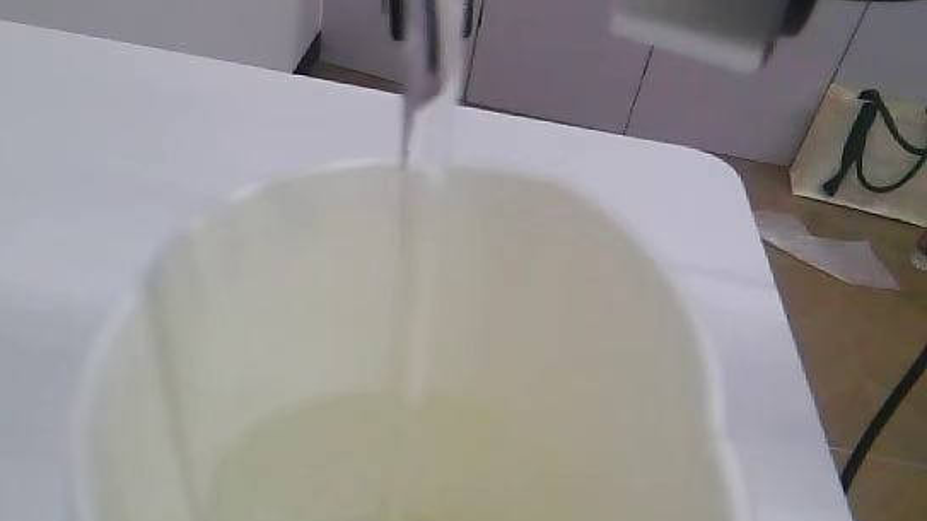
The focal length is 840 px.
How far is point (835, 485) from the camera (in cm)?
29.5
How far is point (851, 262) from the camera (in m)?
1.825
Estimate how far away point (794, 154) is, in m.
2.074
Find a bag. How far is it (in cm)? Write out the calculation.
Location: (861, 158)
Endpoints: (856, 208), (883, 100)
Size in pixels = sqrt((883 - 856)**2 + (208 - 100)**2) = 111 px
Actual size ~ 25.0 cm
Depth = focal length * actual size / size in pixels = 840 * 25.0 / 111 = 189.2 cm
